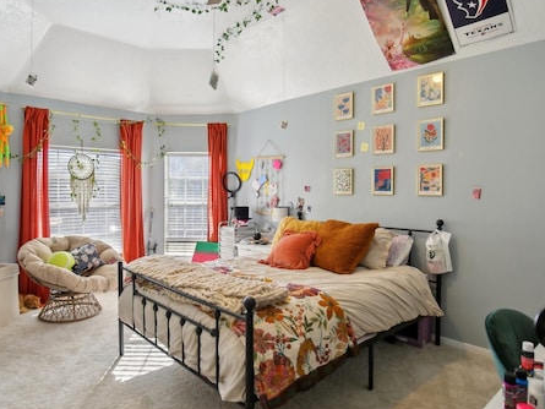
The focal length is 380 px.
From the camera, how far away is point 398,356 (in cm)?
334

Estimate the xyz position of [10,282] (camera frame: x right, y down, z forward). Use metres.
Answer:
(-2.69, 0.80, 3.84)

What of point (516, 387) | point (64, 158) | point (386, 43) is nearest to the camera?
point (516, 387)

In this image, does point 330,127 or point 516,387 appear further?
point 330,127

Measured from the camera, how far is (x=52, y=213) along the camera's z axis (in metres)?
5.01

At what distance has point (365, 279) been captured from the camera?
118 inches

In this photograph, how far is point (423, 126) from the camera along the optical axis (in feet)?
11.9

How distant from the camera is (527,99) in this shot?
309 cm

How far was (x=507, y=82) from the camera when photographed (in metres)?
3.17

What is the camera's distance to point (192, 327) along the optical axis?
2.31 metres

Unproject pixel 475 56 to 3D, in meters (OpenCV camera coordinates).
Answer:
(1.72, -1.26, 3.31)

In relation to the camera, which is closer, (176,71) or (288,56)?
(288,56)

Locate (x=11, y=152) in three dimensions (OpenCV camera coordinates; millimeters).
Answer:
(-3202, -638, 4516)

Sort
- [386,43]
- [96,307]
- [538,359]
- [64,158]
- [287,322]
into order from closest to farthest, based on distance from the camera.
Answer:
[538,359] → [287,322] → [386,43] → [96,307] → [64,158]

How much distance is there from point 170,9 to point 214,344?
3132 millimetres

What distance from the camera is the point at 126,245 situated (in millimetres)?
5502

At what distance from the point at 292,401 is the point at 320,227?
5.43ft

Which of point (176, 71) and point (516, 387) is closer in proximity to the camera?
point (516, 387)

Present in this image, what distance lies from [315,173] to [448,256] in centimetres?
173

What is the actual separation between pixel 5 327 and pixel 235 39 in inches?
154

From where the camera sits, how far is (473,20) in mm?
3071

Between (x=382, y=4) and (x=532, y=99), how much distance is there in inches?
55.6

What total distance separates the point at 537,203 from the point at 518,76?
3.32ft
